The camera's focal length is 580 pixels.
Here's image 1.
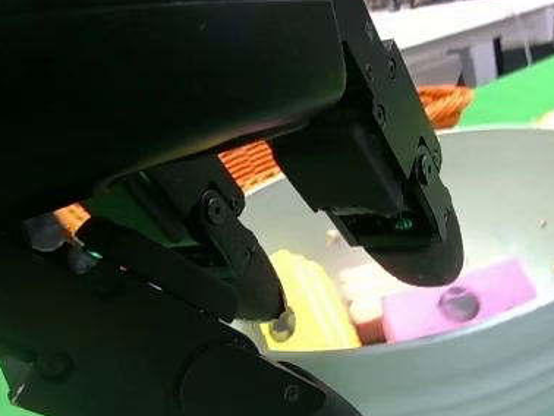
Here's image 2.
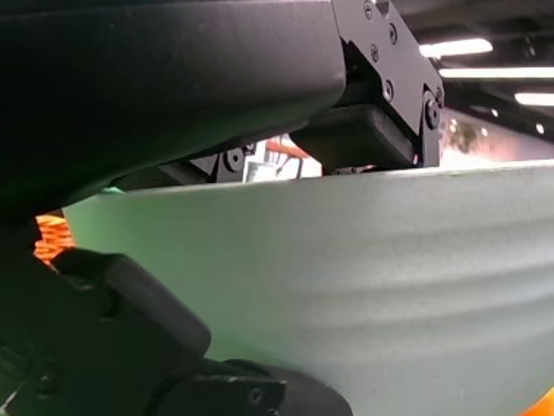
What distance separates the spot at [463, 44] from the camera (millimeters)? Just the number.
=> 5965
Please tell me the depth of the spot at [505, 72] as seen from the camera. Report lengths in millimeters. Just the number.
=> 5856
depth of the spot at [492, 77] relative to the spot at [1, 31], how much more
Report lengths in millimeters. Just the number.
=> 5847
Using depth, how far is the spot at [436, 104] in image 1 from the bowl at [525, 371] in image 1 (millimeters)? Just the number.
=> 275
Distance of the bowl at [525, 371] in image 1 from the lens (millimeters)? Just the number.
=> 153
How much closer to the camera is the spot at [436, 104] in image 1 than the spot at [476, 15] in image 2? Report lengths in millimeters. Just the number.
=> 5204
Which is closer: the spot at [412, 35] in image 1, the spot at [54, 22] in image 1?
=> spot at [54, 22] in image 1
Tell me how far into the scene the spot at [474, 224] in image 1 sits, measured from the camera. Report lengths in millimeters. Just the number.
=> 299
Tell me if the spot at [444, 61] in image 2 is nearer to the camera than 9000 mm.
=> yes
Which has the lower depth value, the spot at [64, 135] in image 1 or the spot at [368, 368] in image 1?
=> spot at [64, 135] in image 1
